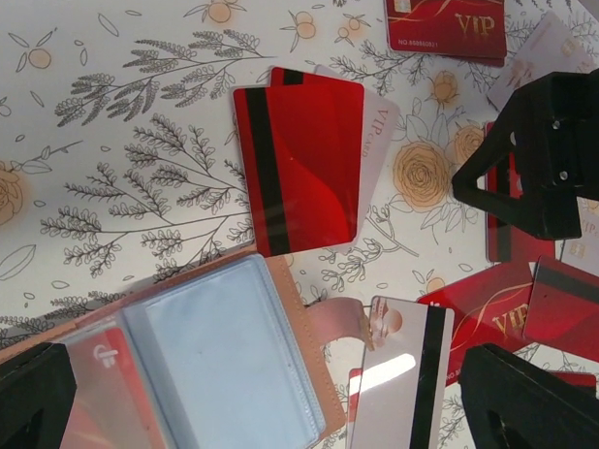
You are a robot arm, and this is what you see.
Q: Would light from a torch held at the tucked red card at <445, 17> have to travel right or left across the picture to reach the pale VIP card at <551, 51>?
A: right
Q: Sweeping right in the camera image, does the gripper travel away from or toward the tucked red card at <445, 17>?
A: toward
